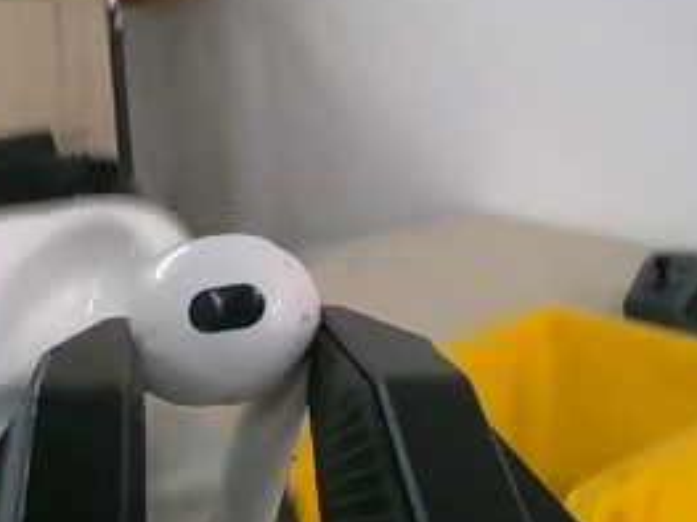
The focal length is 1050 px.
Can you tell how far pixel (268,380) is from the camera? Answer: 10.0 centimeters
How far does pixel (54,374) lie from the point of view of this shot? Answer: 7.7 centimeters
Can you tell me whether pixel (88,401) or pixel (666,263) is closer to the camera? Answer: pixel (88,401)
Let me know the depth of pixel (117,242). Answer: 12.4 centimeters
